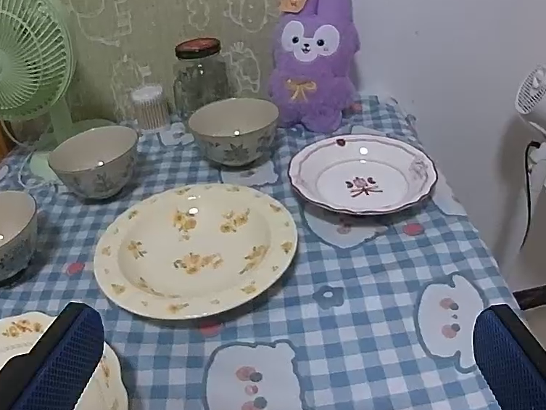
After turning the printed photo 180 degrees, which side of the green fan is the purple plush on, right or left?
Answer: left
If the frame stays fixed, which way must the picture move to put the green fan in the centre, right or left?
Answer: right
